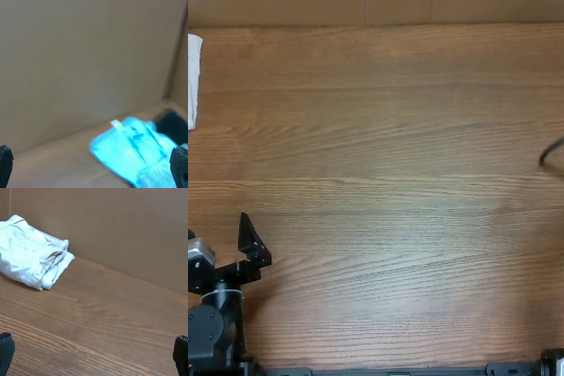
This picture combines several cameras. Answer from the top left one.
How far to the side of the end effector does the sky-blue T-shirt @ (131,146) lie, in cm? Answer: 11.7 cm to the right
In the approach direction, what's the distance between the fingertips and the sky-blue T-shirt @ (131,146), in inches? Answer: ~12.5 in
